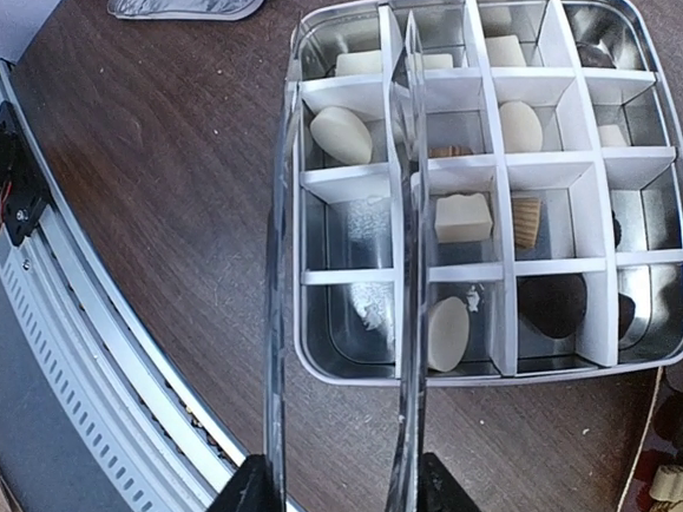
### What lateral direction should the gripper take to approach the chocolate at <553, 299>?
right

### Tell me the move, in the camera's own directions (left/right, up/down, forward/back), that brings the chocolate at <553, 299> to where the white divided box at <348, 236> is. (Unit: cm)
9.4 cm to the left, 3.1 cm up and 5.3 cm forward

